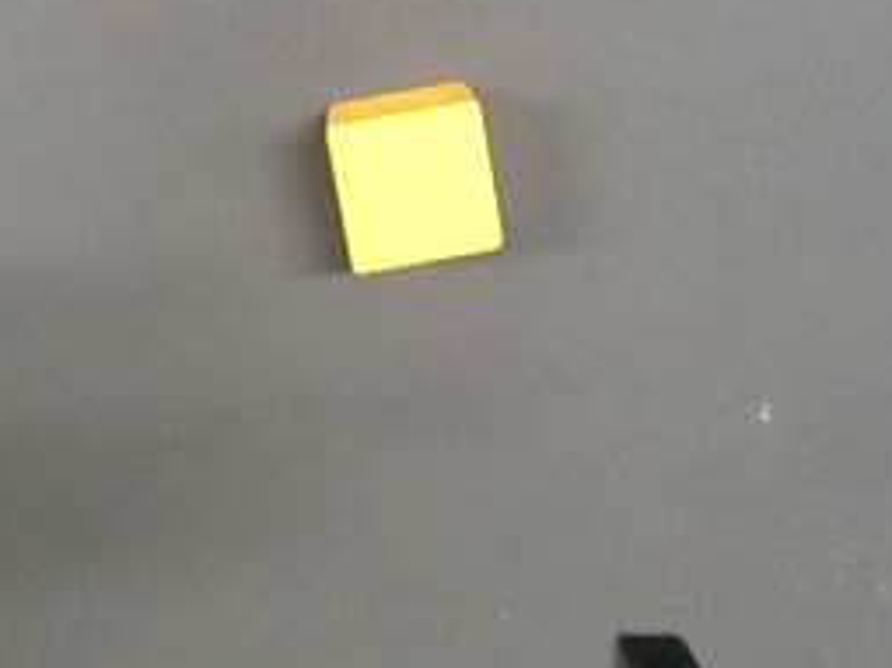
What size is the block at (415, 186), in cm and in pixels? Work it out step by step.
True span ~ 5.7 cm
Edge pixels: (398, 94), (429, 262)
Span in pixels = sqrt((429 - 398)**2 + (262 - 94)**2) = 171 px
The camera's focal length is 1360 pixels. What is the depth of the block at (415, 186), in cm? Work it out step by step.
Distance = focal length * true span / span in pixels = 1360 * 5.7 / 171 = 45.3 cm
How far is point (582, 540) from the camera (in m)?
0.52
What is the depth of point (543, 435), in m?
0.51
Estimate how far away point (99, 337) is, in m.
0.51
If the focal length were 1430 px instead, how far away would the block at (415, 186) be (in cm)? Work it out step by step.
Distance = focal length * true span / span in pixels = 1430 * 5.7 / 171 = 47.7 cm
